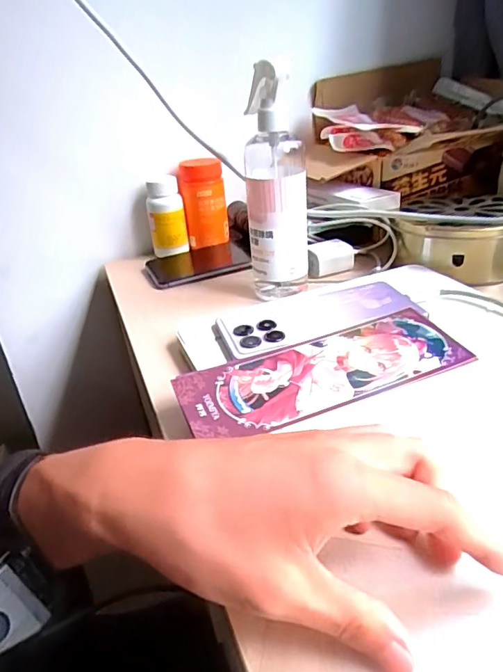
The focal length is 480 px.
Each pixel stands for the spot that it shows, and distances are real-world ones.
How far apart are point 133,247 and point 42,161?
139 millimetres

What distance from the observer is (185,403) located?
0.307 metres

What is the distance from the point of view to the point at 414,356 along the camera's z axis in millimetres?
329

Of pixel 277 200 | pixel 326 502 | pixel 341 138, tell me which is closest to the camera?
pixel 326 502

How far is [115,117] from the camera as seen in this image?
0.485m

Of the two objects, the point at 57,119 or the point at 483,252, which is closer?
the point at 483,252

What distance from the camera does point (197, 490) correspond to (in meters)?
0.178

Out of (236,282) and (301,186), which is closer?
(301,186)

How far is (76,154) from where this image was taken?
524 millimetres

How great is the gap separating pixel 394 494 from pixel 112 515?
0.107 metres

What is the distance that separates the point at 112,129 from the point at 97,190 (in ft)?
0.266

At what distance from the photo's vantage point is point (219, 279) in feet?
1.739

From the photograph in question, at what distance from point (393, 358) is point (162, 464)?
7.61 inches

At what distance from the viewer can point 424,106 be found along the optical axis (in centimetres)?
60.6

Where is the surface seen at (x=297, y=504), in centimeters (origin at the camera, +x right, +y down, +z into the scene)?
(1.6, 6.0, 17.4)

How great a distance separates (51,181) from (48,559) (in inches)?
17.43

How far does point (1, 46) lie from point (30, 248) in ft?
0.684

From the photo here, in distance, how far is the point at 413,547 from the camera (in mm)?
225

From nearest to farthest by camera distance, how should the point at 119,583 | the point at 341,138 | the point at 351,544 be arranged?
the point at 351,544
the point at 119,583
the point at 341,138

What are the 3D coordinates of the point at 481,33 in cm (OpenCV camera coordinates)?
(28.3, -37.2, 59.5)

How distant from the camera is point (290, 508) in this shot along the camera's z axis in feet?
0.570

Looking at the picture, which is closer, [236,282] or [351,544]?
[351,544]

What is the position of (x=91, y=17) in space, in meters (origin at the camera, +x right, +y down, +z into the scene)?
(-0.134, -0.268, 0.406)
